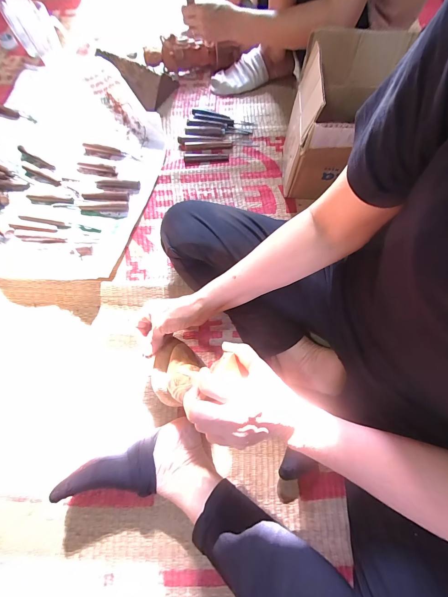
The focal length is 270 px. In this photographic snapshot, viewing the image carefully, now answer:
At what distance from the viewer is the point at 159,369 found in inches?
16.59

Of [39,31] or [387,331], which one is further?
[39,31]

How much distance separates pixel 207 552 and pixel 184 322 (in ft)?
1.003

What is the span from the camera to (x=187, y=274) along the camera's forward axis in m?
0.474

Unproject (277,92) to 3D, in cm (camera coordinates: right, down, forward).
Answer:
(14.5, -56.2, 73.2)

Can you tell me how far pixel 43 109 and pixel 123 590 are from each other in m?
0.990

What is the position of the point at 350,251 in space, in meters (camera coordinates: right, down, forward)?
(0.164, -0.061, 0.352)

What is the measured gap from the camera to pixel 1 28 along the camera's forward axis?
2.390ft

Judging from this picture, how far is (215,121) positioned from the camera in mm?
683

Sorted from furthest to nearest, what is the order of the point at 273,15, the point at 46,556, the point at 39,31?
1. the point at 39,31
2. the point at 273,15
3. the point at 46,556

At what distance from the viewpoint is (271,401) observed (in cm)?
30.8

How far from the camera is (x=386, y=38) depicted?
1.535 ft

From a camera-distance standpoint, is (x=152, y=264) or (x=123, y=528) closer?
(x=123, y=528)

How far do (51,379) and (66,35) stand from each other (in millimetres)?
873

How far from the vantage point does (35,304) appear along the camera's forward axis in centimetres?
52.4

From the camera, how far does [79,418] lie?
0.478 meters

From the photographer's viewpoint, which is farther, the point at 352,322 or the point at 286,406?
the point at 352,322

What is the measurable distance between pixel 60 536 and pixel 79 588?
0.232 feet

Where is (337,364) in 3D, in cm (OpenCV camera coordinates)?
(17.6, 10.2, 42.6)

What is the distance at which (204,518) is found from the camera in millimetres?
355

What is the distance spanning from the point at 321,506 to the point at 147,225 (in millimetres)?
609

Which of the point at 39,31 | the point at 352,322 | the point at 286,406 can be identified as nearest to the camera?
the point at 286,406

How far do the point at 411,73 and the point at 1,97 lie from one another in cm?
97.4
